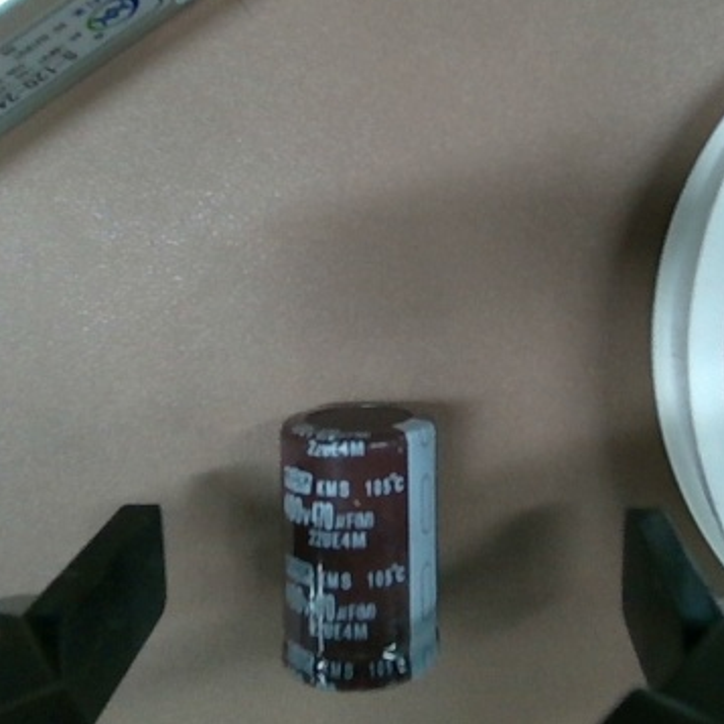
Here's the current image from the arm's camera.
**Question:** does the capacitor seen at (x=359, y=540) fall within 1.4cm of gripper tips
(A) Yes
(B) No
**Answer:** B

